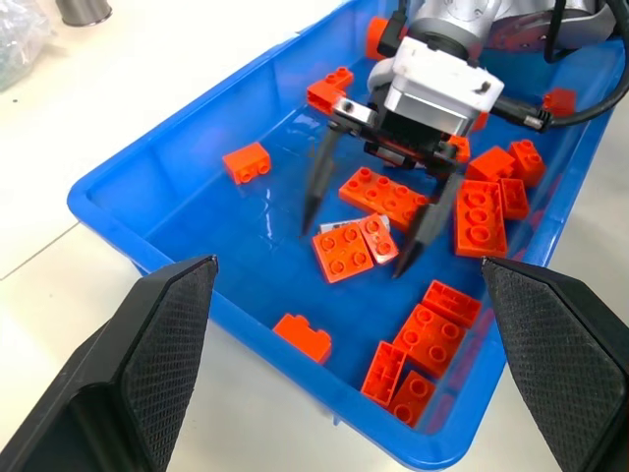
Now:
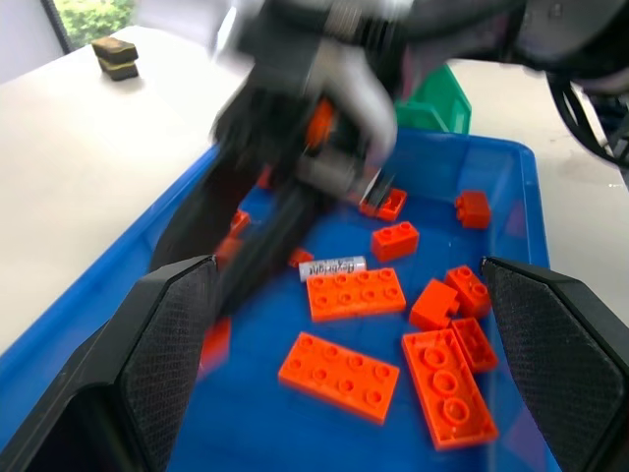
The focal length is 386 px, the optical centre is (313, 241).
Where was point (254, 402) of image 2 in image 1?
[327, 198]
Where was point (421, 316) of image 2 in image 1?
[476, 169]
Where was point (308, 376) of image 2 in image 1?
[372, 188]
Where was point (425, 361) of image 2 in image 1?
[467, 199]
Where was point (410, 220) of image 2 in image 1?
hidden
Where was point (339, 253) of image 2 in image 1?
hidden
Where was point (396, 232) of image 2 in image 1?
hidden
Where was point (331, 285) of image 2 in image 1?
hidden
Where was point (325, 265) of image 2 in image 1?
hidden
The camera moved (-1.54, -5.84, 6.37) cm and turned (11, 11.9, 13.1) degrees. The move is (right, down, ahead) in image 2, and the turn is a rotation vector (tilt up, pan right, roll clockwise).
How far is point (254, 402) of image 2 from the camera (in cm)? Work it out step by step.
Same point in image 1: (327, 198)
Lens distortion: small
With the camera's turn undone = (327, 198) rotated by (-11, -11.9, -13.1) degrees = (245, 279)
Disparity in y = 279 − 402 = -123 px
Pixels from centre = 279 − 241 = 38 px
Depth = (focal length × move down − pixels from centre × move ahead) / disparity = (386 × (-5.84) − 38 × 6.37) / (-123) = (-2254.24 − 242.06) / (-123) = -2496.3 / (-123) = 20.3 cm
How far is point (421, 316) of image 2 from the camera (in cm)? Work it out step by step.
Same point in image 1: (476, 169)
Lens distortion: small
With the camera's turn undone = (476, 169) rotated by (-11, -11.9, -13.1) degrees = (375, 222)
Disparity in y = 222 − 316 = -94 px
Pixels from centre = 222 − 241 = -19 px
Depth = (focal length × move down − pixels from centre × move ahead) / disparity = (386 × (-5.84) − (-19) × 6.37) / (-94) = (-2254.24 − (-121.03)) / (-94) = -2133.21 / (-94) = 22.7 cm
